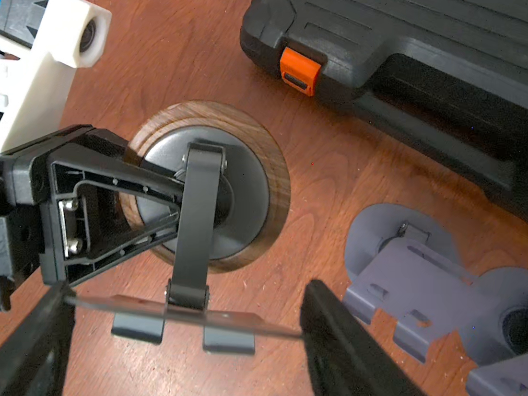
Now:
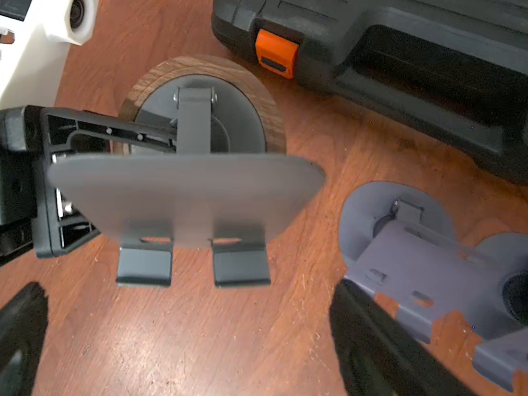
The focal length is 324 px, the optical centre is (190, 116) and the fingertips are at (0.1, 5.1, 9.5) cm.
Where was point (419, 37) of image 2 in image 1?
[438, 69]
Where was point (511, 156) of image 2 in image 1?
[519, 191]
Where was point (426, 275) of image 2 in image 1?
[427, 296]
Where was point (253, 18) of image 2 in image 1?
[280, 37]
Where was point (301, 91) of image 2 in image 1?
[320, 109]
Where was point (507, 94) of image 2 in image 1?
[520, 131]
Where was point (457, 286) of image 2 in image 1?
[457, 311]
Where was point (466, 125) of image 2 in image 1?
[478, 157]
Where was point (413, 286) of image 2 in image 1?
[413, 305]
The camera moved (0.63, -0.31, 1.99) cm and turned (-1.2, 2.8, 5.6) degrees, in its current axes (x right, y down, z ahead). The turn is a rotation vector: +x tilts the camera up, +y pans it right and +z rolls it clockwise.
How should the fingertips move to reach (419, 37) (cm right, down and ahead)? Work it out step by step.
Match in image 1: (438, 69)
Lens distortion: small
Corrected for the turn = (438, 69) rotated by (1.2, -2.8, -5.6) degrees = (409, 41)
Parallax in x = 409 − 419 = -10 px
Pixels from centre = 409 − 190 = 219 px
Depth = (focal length × move right − pixels from centre × move ahead) / parallax = (324 × 0.63 − 219 × 1.99) / (-10) = (204.12 − 435.81) / (-10) = -231.69 / (-10) = 23.2 cm
Right of the camera ≈ 16.5 cm
Down from the camera ≈ -5.3 cm
From the fingertips = (right, down, depth) − fingertips = (16.5, -5.3, 23.2) − (0.1, 5.1, 9.5) = (16.4, -10.4, 13.7) cm
Would closing now pinch that exact spot? no
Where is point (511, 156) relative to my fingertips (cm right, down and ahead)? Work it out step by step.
Match in image 1: (519, 191)
Lens distortion: small
Corrected for the turn = (519, 191) rotated by (1.2, -2.8, -5.6) degrees = (492, 151)
Parallax in x = 492 − 511 = -19 px
Pixels from centre = 492 − 190 = 302 px
Depth = (focal length × move right − pixels from centre × move ahead) / parallax = (324 × 0.63 − 302 × 1.99) / (-19) = (204.12 − 600.98) / (-19) = -396.86 / (-19) = 20.9 cm
Right of the camera ≈ 20.8 cm
Down from the camera ≈ 2.4 cm
From the fingertips = (right, down, depth) − fingertips = (20.8, 2.4, 20.9) − (0.1, 5.1, 9.5) = (20.7, -2.7, 11.4) cm
Would closing now pinch that exact spot? no
